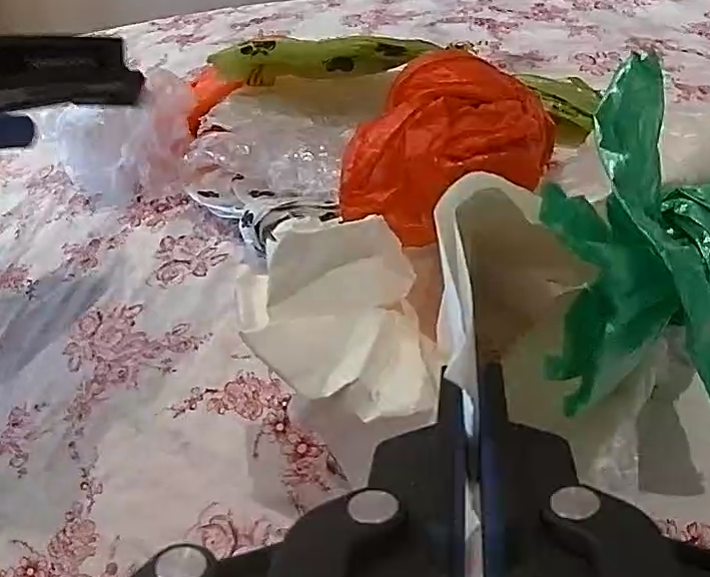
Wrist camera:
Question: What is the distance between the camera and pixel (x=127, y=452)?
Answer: 191mm

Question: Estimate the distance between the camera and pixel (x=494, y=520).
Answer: 82mm

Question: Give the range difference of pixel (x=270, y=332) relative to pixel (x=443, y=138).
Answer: -32mm

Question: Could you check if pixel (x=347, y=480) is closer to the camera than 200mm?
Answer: yes

